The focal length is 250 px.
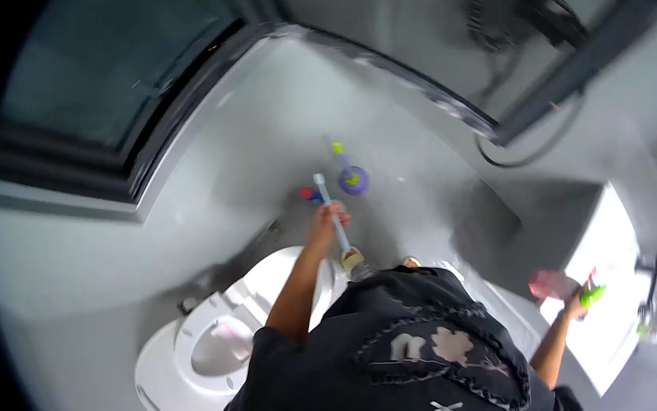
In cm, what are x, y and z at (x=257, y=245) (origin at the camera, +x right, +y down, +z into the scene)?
(-40.9, 22.4, 135.9)

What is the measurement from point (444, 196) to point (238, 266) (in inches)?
46.24

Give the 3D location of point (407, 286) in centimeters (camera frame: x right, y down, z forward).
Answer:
(11.9, 12.4, 34.9)

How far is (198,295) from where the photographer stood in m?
1.020

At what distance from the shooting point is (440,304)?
0.297 metres

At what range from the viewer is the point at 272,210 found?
4.460 ft

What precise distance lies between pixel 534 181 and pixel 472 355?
828 mm

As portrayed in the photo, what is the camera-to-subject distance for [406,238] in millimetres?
1316

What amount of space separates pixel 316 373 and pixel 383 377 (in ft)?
0.193

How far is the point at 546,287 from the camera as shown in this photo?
0.431 metres

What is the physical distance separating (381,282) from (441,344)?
169mm

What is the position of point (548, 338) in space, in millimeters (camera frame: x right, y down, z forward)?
(460, 287, 307)

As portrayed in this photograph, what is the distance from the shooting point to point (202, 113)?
0.609m

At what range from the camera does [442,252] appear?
1.261 metres

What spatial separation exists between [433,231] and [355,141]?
0.652 metres

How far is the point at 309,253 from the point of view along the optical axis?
46.2 cm

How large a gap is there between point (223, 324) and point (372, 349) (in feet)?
2.972

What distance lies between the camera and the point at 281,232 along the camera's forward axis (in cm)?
147.7
